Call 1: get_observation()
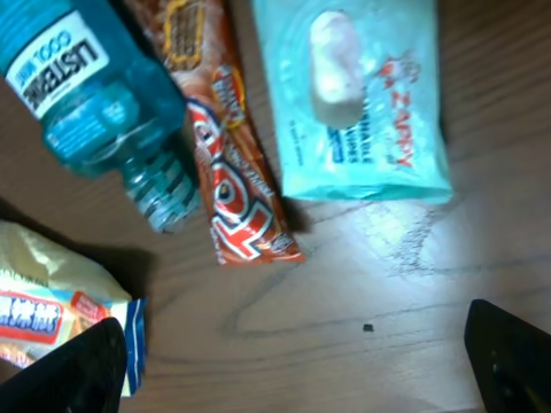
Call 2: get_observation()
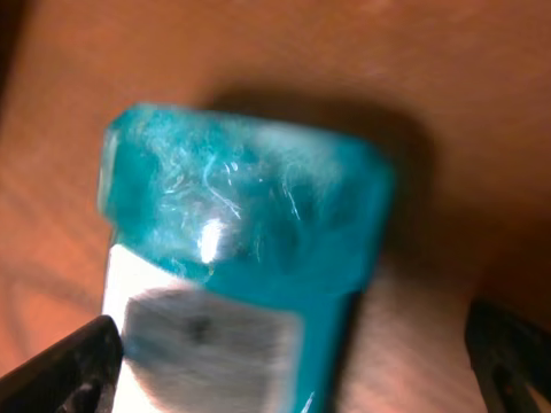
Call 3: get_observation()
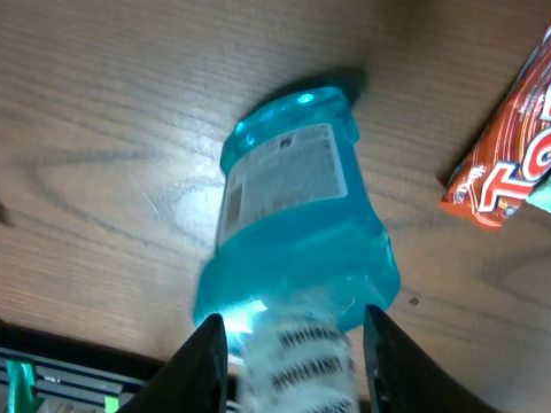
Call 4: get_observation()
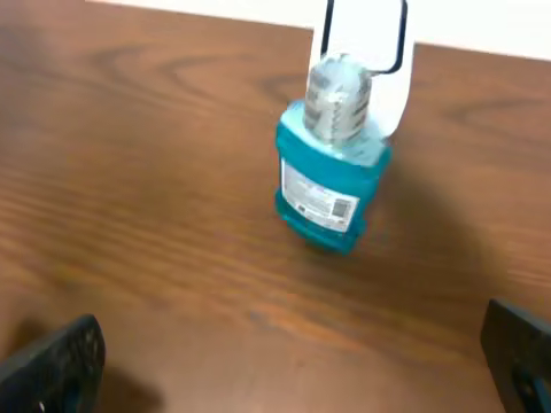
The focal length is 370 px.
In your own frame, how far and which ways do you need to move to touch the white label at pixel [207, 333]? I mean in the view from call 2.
Left: 1.8 cm, up: 0.6 cm, back: 0.3 cm
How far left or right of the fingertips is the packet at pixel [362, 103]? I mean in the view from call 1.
Right: 3.0 cm
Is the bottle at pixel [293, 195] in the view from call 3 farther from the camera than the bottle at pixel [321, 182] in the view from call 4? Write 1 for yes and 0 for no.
0
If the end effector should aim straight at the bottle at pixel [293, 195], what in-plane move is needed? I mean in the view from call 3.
Right: 0.4 cm, up: 1.4 cm
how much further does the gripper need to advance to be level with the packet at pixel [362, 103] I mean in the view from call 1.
7.4 cm
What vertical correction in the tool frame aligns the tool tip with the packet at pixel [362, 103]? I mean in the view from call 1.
Up: 4.7 cm
